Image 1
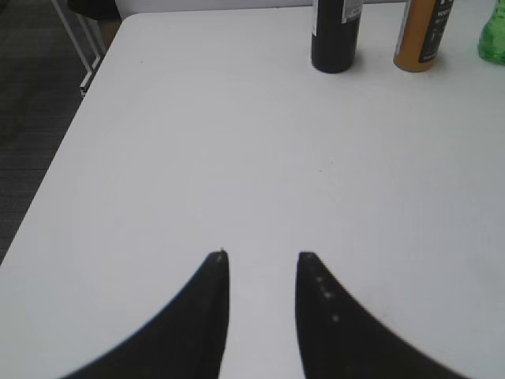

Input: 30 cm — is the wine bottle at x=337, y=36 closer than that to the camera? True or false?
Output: False.
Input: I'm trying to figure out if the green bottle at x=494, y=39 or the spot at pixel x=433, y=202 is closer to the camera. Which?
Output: spot at pixel x=433, y=202
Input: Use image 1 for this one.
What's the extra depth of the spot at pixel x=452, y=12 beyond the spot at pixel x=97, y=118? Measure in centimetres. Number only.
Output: 10.2
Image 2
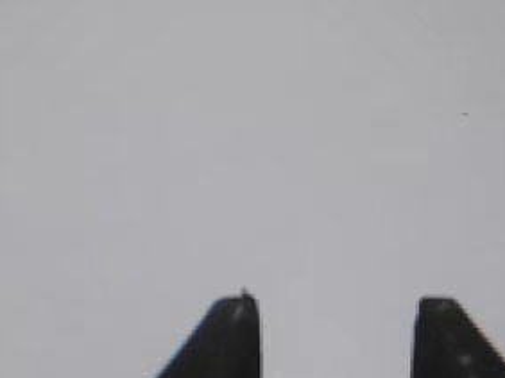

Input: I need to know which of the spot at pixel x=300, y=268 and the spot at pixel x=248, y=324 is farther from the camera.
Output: spot at pixel x=300, y=268
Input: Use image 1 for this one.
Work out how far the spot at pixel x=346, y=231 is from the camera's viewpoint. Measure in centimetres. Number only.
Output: 36.6
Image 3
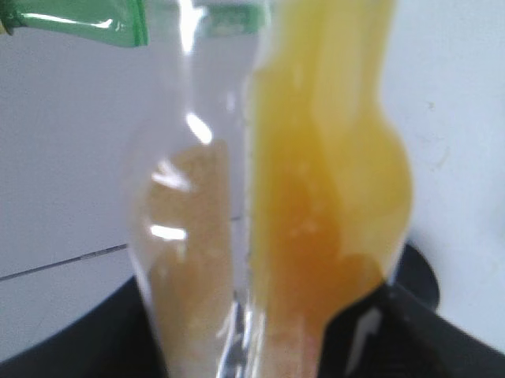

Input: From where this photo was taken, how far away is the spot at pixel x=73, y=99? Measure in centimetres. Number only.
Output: 35.5
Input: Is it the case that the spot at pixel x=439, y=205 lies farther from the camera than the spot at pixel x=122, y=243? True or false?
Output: False.
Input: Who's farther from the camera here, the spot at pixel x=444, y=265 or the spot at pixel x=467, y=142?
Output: spot at pixel x=444, y=265
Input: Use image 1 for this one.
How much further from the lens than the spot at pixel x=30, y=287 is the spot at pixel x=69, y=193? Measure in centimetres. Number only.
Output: 6.7
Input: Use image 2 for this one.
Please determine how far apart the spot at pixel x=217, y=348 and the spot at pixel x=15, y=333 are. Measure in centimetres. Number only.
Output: 28.6
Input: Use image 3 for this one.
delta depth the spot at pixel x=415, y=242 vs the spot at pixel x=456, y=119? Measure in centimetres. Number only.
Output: 5.6
